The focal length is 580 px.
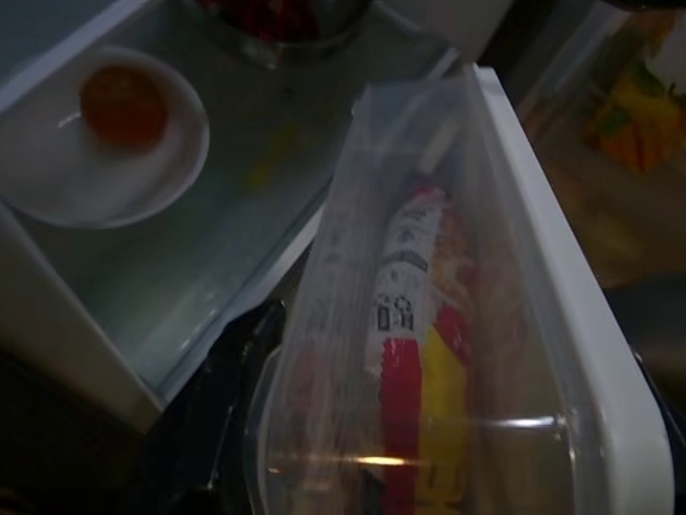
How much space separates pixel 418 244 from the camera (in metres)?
0.117

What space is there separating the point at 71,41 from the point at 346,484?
0.826 feet

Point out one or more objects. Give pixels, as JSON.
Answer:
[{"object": "clear plastic container", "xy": [470, 380]}]

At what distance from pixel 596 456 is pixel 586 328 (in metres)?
0.017

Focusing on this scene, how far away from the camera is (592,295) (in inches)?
3.10

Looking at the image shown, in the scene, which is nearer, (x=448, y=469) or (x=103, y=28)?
(x=448, y=469)

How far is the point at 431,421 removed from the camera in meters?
0.078

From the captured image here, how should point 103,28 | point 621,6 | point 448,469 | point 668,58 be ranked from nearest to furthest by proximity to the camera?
point 448,469, point 621,6, point 103,28, point 668,58

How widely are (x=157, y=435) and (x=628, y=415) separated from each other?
5.6 centimetres

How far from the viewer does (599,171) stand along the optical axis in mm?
589

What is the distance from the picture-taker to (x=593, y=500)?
0.061 meters

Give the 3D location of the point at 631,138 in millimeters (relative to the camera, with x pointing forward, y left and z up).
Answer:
(515, -269, 111)

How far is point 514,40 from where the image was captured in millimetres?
570

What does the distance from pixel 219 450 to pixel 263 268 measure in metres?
0.411

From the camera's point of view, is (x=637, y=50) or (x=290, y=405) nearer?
(x=290, y=405)

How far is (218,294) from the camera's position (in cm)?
46.2

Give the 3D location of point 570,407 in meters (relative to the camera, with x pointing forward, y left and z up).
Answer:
(0.066, -0.027, -0.018)

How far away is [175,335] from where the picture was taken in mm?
443
